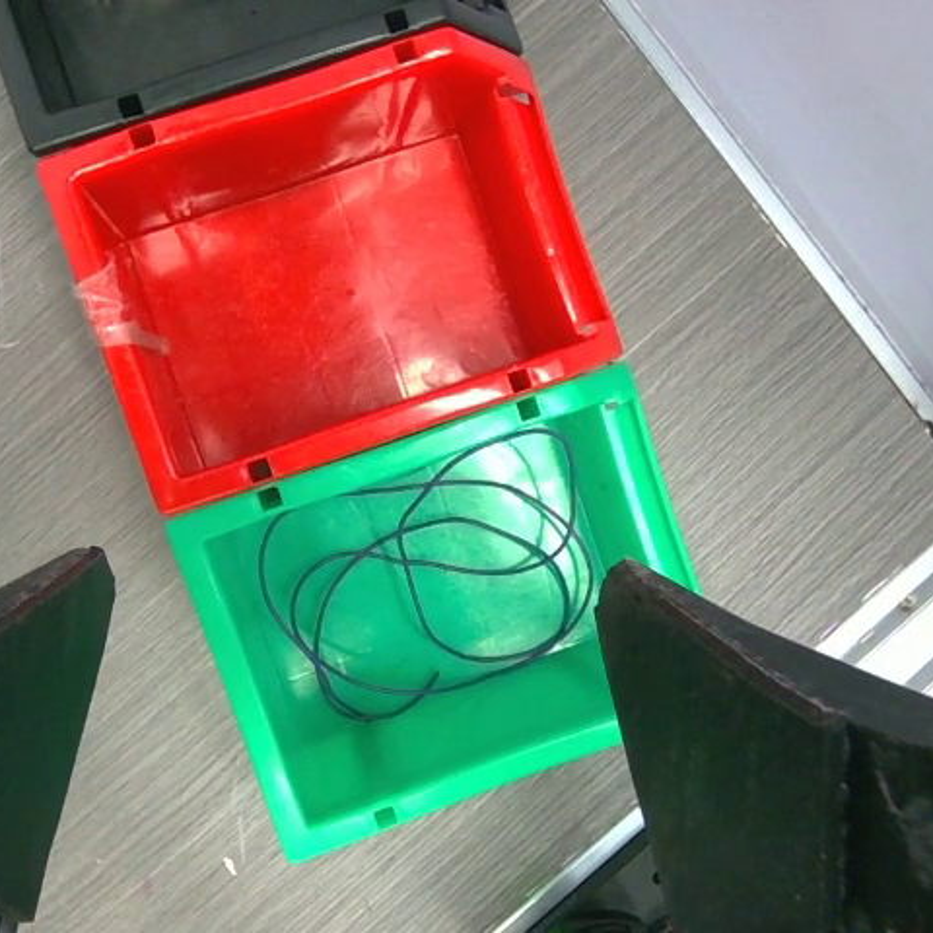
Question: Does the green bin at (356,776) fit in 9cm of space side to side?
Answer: no

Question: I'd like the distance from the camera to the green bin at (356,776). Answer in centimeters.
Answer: 30.0

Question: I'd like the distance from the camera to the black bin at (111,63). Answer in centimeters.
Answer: 33.5

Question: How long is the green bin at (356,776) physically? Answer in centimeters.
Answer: 17.5

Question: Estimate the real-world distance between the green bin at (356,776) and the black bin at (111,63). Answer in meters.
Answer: 0.293

